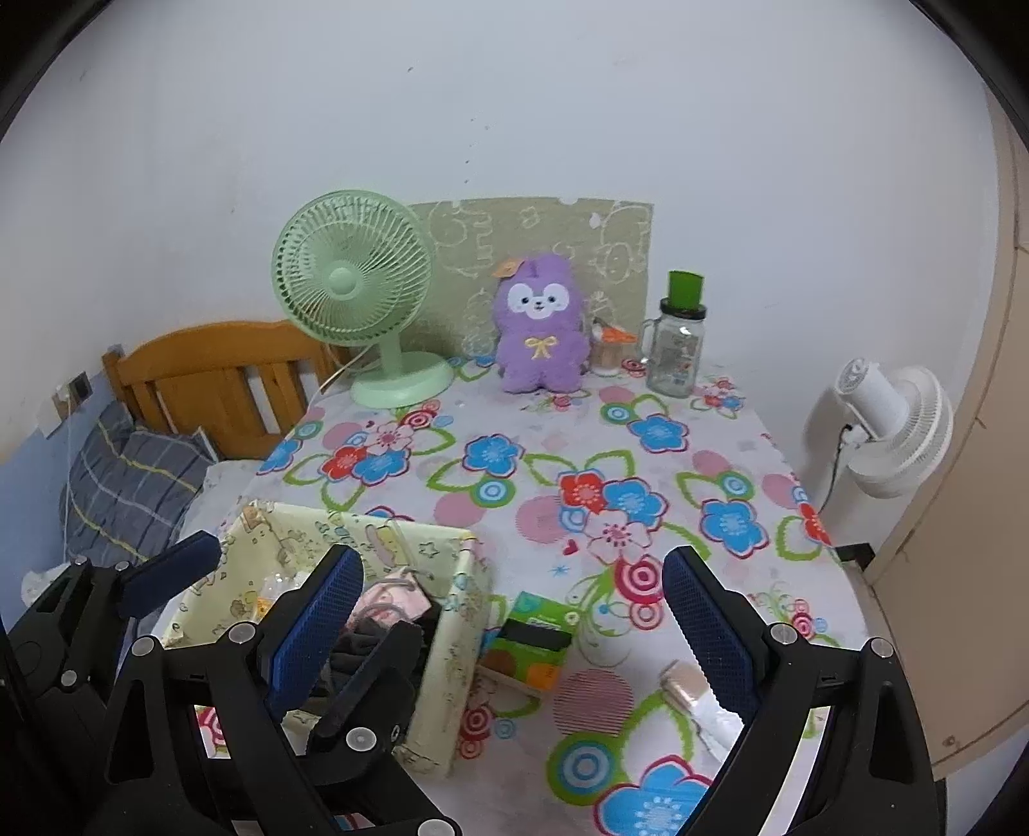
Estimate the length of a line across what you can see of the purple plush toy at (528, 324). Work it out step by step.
True size ≈ 12.6 cm
Endpoints: (498, 326), (580, 321)
Apparent size = √((580 - 498)² + (326 - 321)²) = 82 px
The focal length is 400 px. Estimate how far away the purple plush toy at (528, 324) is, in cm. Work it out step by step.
Distance from the camera = focal length × true size / apparent size = 400 × 12.6 / 82 = 61.5 cm
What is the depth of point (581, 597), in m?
0.32
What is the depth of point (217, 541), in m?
0.14
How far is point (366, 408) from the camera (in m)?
0.59
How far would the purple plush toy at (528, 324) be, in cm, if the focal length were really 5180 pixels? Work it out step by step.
Distance from the camera = focal length × true size / apparent size = 5180 × 12.6 / 82 = 796.0 cm
